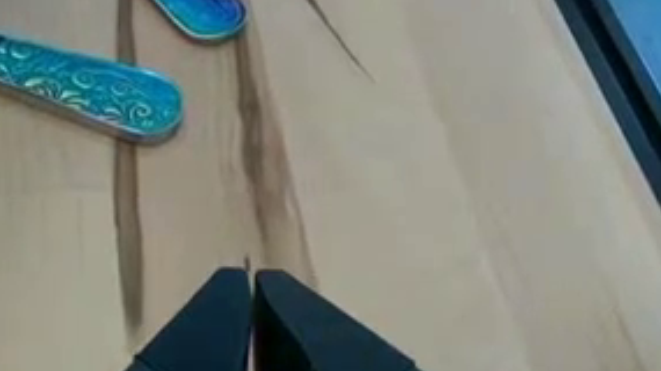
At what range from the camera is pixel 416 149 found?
204 millimetres

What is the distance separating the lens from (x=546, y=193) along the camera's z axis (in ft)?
0.68

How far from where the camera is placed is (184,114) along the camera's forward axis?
18.9cm

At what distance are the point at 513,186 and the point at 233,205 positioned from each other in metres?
0.07

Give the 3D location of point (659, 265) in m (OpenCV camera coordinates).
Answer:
(0.079, 0.020, 0.204)

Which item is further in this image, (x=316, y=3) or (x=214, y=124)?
(x=316, y=3)

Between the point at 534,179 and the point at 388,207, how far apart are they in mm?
42

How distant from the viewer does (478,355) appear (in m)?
0.18

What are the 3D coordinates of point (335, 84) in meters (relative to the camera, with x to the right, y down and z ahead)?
(0.000, -0.028, 0.209)

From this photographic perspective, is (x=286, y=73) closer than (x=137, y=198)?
No

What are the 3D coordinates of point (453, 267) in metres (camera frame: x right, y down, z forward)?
(0.028, 0.019, 0.187)

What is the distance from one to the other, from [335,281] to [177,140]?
5.2 cm

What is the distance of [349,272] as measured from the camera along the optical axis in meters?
0.18

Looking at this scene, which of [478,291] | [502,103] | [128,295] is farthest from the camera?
[502,103]

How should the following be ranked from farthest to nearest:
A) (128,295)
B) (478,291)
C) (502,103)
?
(502,103) > (478,291) > (128,295)

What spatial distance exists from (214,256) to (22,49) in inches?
2.89

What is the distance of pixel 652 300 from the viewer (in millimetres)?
198

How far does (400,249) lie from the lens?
0.609ft

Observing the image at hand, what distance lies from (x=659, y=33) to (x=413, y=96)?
1546 millimetres

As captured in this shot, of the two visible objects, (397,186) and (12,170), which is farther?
(397,186)

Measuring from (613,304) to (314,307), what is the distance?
12.3 centimetres

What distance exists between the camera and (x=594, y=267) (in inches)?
7.81

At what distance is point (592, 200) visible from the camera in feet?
0.69
